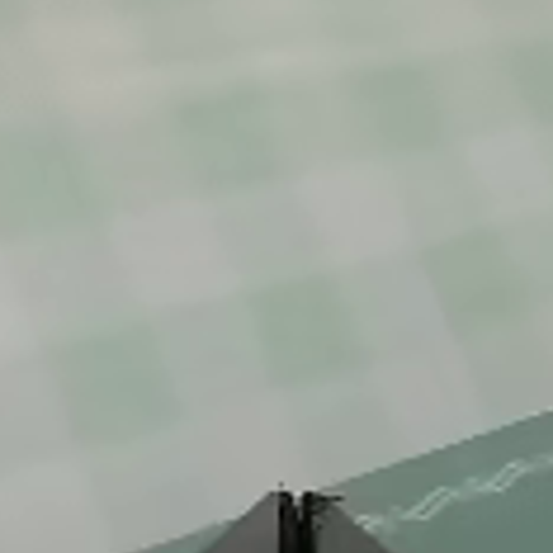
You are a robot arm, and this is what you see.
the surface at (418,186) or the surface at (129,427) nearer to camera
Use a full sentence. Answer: Looking at the surface at (418,186) and the surface at (129,427), what sits nearer the lens is the surface at (129,427).
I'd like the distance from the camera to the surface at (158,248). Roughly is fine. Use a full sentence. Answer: The distance between the camera and the surface at (158,248) comes out to 42 centimeters.
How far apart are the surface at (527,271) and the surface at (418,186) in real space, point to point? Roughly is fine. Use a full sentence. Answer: Measured point to point, the surface at (527,271) and the surface at (418,186) are 6 centimeters apart.
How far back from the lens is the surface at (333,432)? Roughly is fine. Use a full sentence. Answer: Seen from the camera, the surface at (333,432) lies at a depth of 42 centimeters.
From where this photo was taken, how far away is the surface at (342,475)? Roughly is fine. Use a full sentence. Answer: The surface at (342,475) is at a depth of 42 centimeters.
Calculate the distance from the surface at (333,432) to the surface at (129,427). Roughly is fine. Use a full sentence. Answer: A string stretched from the surface at (333,432) to the surface at (129,427) would measure 8 centimeters.
